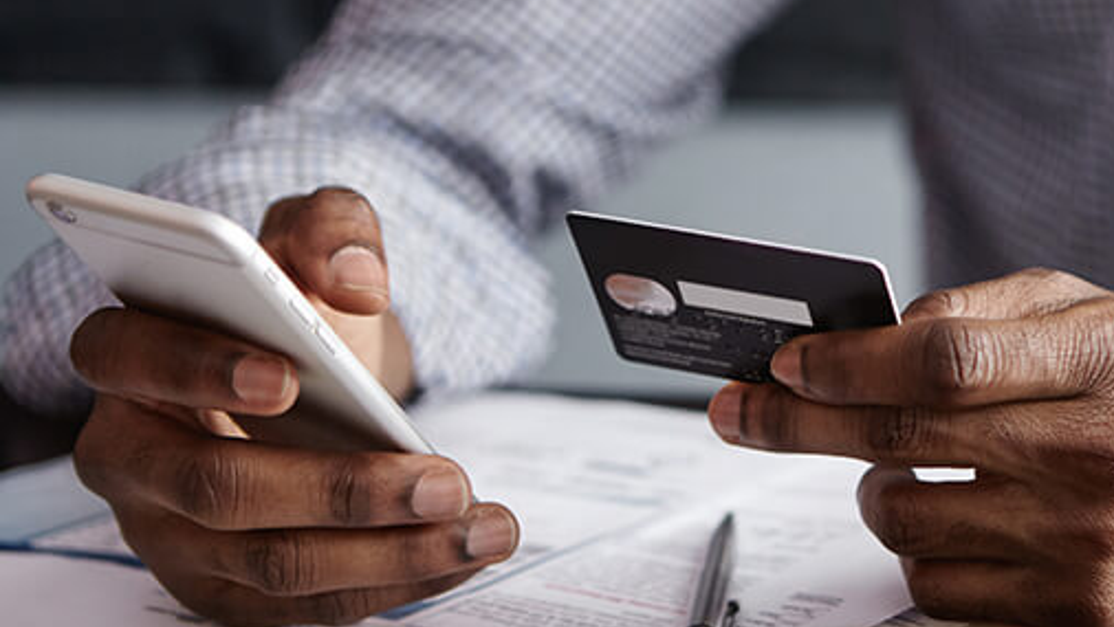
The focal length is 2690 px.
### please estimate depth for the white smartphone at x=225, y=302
70.5 cm

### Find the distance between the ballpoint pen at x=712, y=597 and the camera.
72.5 cm

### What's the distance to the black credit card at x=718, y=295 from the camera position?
68.2 cm

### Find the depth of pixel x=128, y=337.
74.7 cm

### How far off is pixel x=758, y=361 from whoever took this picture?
69.7 cm

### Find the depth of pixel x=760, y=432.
69.6 cm

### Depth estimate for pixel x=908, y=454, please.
68.5 cm

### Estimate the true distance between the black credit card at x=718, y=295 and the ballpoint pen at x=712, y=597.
9.1 cm

